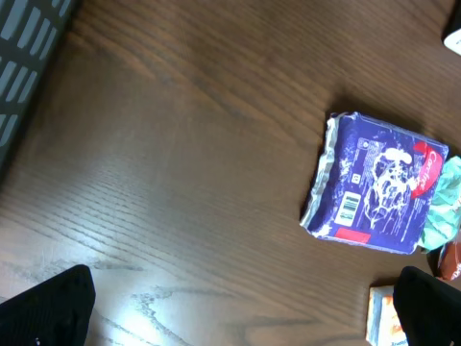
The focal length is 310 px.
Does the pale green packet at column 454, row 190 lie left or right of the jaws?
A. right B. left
A
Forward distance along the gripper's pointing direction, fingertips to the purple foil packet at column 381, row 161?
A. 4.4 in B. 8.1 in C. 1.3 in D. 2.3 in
B
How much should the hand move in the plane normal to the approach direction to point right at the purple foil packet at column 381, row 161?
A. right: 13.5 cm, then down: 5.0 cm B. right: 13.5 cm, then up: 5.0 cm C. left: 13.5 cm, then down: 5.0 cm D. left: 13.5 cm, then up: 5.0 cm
A
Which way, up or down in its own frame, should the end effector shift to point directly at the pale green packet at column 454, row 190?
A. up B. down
B
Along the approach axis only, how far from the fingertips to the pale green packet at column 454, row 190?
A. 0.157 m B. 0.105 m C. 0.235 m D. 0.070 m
C
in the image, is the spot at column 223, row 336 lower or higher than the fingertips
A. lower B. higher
A
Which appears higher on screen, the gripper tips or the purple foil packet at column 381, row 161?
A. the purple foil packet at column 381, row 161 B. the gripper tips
A
